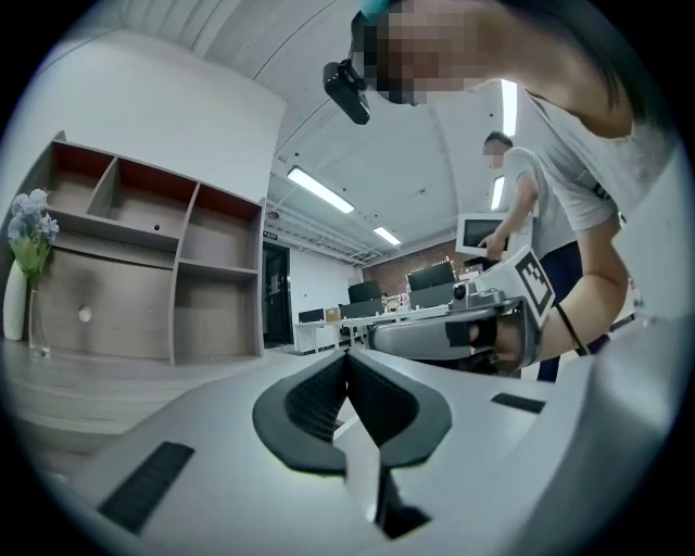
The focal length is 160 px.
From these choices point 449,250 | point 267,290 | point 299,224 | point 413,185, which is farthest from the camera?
point 449,250

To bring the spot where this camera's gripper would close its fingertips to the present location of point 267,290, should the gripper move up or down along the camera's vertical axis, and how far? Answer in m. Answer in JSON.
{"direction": "down", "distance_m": 0.276}

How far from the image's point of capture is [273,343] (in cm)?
333.0

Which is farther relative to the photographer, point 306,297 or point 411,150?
point 306,297

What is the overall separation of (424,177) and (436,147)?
0.639 meters

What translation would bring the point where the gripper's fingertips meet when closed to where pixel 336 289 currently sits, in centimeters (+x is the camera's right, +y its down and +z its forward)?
(-31.1, 30.4, 452.7)

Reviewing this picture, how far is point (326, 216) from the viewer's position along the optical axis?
3.201m

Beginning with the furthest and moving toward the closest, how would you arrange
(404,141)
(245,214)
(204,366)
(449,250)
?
(449,250)
(404,141)
(245,214)
(204,366)

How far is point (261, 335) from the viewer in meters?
0.471

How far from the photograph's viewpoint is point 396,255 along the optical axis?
4.846 m

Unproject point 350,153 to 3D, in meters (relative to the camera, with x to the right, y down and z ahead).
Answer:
(0.048, -1.676, 1.915)

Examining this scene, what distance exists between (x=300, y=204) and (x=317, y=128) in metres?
1.394

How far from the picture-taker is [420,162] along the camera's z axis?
211.7 centimetres

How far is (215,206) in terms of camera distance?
497 mm

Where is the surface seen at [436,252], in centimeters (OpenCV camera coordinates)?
(256.3, -70.3, 433.6)

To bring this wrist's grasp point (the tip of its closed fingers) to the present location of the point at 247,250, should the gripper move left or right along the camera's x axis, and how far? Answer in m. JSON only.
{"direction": "left", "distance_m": 0.417}

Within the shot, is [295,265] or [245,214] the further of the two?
[295,265]

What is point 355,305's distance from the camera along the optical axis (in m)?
2.668

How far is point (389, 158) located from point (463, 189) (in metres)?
1.934

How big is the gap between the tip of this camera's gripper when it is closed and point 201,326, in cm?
57.8

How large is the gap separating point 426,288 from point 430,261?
2.725 metres

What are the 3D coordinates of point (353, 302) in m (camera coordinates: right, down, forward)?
(0.118, 0.447, 2.824)

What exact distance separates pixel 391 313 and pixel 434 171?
2466mm

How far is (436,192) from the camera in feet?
9.299

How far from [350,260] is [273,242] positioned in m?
2.206

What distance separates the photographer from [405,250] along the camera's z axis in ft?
15.475

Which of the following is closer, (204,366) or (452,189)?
(204,366)
